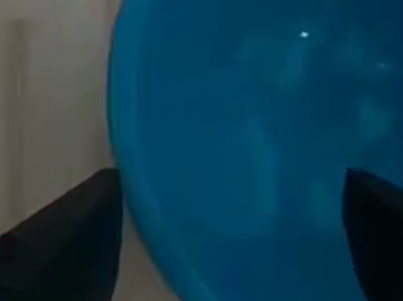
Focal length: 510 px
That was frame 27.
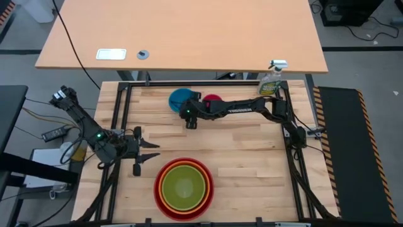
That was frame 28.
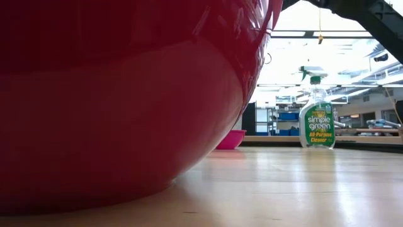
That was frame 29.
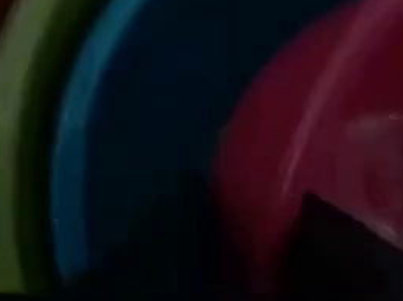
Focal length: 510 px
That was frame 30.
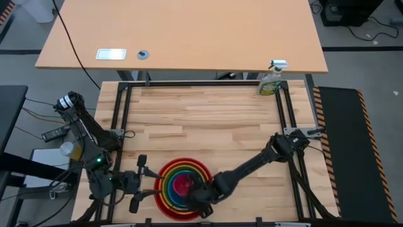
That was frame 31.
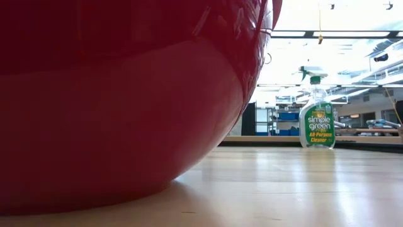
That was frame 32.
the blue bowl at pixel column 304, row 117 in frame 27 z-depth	21 cm
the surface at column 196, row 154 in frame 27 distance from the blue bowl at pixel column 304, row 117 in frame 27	5 cm
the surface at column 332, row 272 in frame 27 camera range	18 cm
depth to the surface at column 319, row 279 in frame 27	18 cm
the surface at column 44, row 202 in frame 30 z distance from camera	9 cm
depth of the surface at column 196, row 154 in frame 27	19 cm
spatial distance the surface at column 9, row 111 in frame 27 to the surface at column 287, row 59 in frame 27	11 cm
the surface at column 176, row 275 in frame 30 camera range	7 cm
